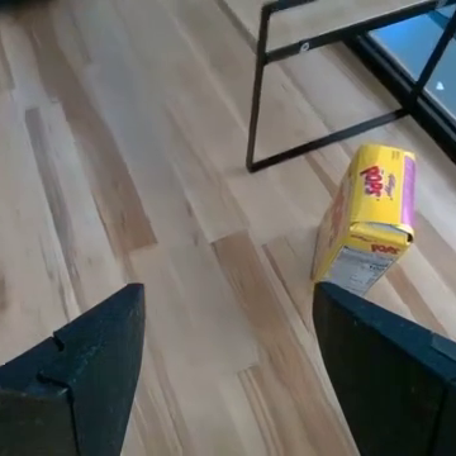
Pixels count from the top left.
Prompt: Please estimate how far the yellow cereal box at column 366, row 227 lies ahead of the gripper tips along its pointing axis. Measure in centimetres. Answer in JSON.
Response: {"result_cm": 15}

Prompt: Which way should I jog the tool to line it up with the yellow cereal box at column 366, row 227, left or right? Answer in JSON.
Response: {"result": "right"}

